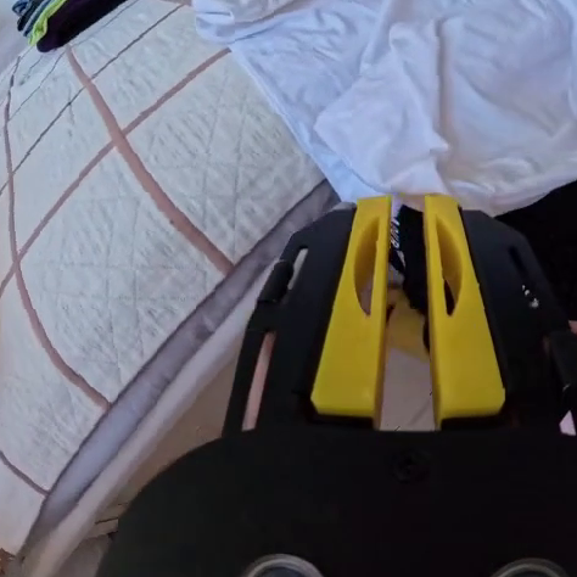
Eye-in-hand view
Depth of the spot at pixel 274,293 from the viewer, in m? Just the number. 0.092
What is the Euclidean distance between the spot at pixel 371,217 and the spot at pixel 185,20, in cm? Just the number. 39.7
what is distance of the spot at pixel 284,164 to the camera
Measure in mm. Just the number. 265
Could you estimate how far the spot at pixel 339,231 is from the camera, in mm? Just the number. 102
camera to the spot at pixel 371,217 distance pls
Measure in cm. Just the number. 10.3
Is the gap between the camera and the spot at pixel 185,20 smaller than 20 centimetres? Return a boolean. False
